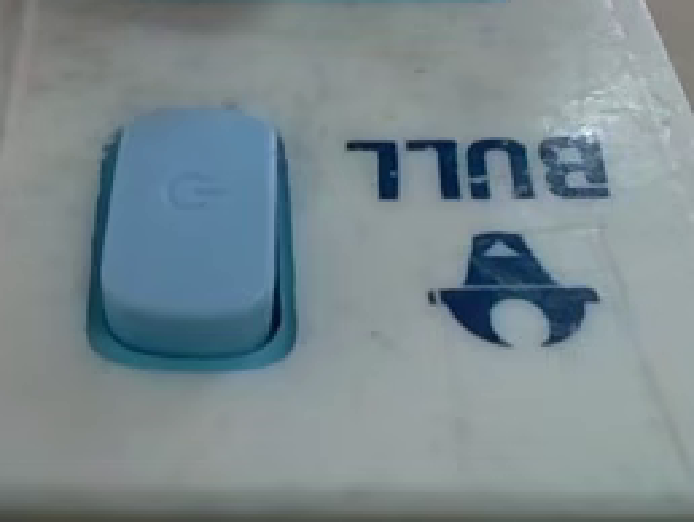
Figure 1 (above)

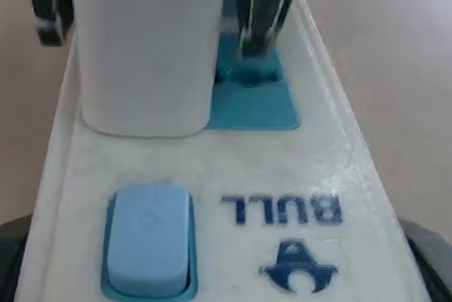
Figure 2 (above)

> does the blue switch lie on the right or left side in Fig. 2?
left
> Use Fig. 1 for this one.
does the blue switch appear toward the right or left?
left
